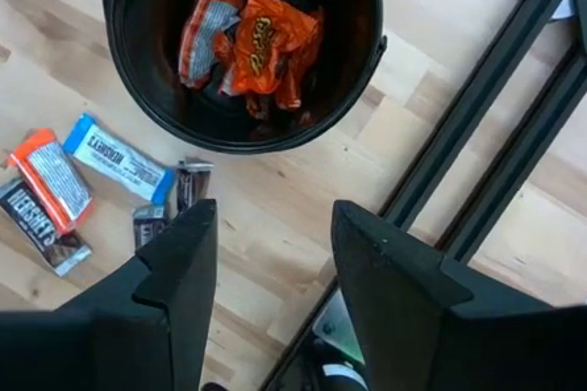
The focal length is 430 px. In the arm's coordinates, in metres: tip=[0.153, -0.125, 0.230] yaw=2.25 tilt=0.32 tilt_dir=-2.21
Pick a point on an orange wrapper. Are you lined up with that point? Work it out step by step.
Orange wrapper: pixel (38, 158)
Going straight down, the gripper lands at: (283, 161)
Offset right in the image ≈ -0.194 m
Offset up in the image ≈ 0.001 m
Image right, in the arm's axes = (cos(yaw), sin(yaw)) = (cos(2.25), sin(2.25)) = (-0.628, 0.778)
Image up, in the arm's axes = (-sin(yaw), cos(yaw)) = (-0.778, -0.628)
Move = offset right * image right + offset up * image up = -0.194 * (-0.628, 0.778) + 0.001 * (-0.778, -0.628) = (0.121, -0.152) m
Goal = tip + move = (0.153, -0.125) + (0.121, -0.152) = (0.274, -0.277) m
Length of the move = sqrt(0.121^2 + (-0.152)^2) = 0.194 m
Lined up (within 0.02 m)? 0.194 >= 0.02, so no
